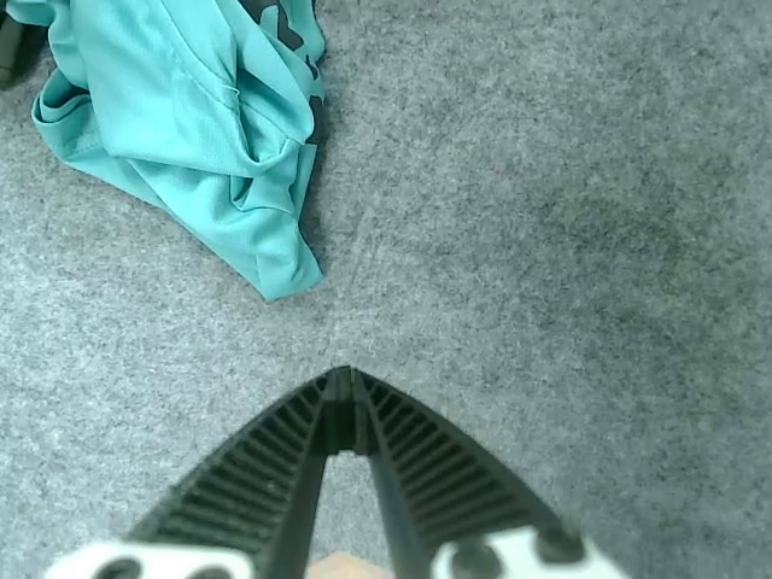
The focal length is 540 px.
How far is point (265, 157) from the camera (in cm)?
21.5
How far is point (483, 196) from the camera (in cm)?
25.5
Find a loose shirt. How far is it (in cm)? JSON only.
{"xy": [194, 132], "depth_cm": 21.8}
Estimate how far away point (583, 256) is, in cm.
25.5
